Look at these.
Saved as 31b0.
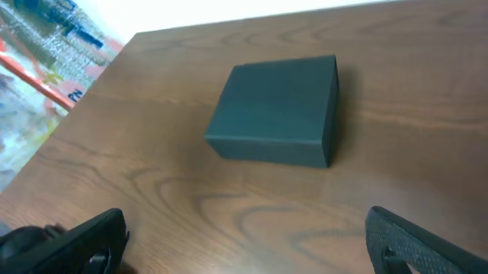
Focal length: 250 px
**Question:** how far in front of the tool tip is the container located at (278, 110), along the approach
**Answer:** around 12.1 in

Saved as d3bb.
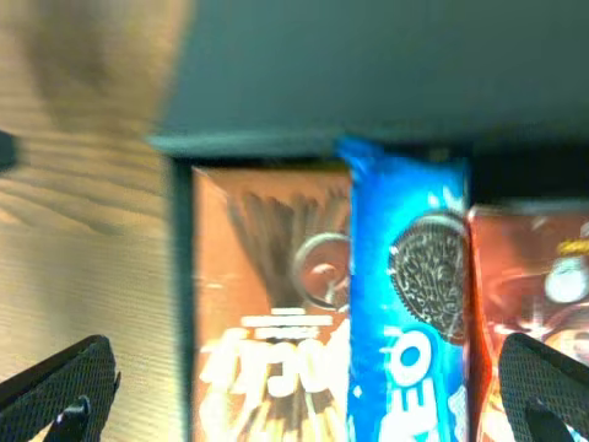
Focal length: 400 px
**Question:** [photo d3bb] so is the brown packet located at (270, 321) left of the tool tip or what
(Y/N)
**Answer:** Y

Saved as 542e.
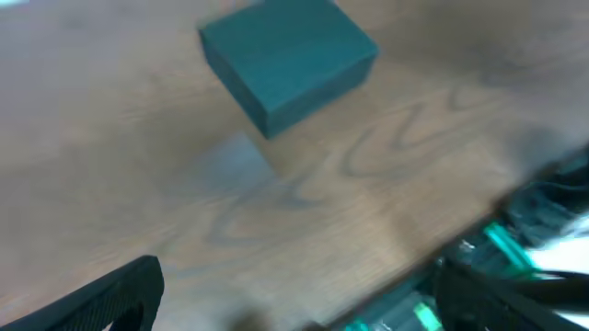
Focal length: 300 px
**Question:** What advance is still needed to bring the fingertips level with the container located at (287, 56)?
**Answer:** around 14.7 in

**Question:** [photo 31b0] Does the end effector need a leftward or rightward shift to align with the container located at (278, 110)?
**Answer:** right

